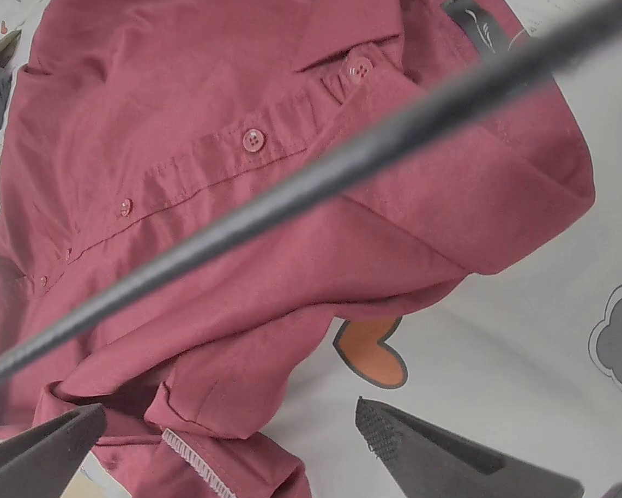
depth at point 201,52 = 5.5 in
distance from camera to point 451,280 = 4.3 in
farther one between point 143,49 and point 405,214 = point 143,49
